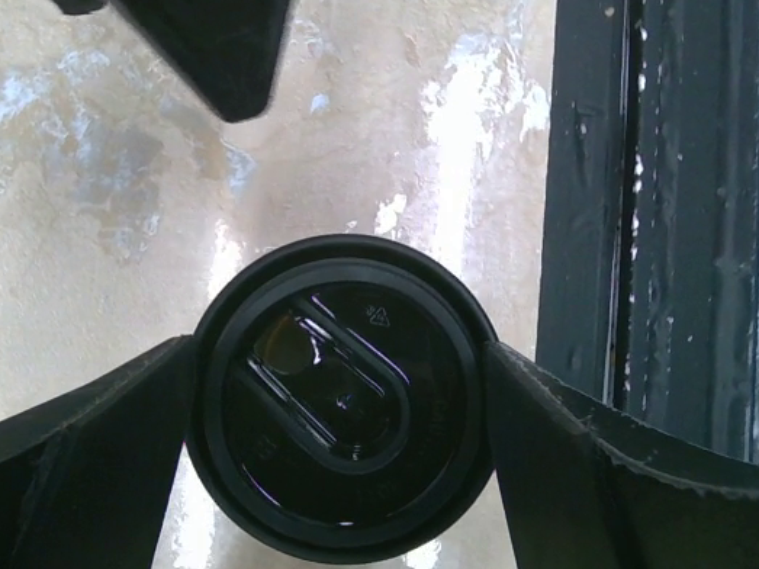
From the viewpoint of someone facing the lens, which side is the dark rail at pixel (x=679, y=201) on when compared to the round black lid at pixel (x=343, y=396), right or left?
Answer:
left
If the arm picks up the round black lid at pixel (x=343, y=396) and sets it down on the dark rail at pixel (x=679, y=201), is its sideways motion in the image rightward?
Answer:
yes
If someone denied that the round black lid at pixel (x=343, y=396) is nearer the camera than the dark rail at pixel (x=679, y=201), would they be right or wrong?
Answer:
wrong
